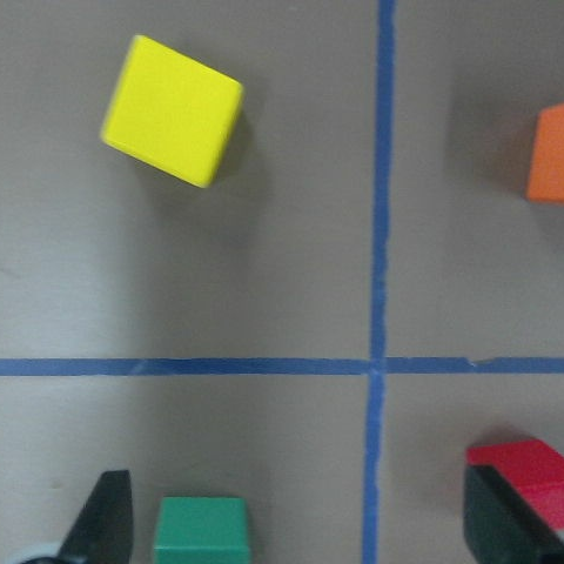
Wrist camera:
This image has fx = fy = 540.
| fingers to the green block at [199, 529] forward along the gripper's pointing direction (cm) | 15.8 |
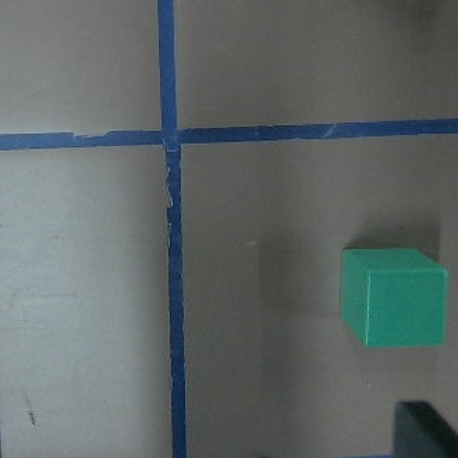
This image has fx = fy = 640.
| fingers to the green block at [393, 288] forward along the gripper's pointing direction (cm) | 22.9 |
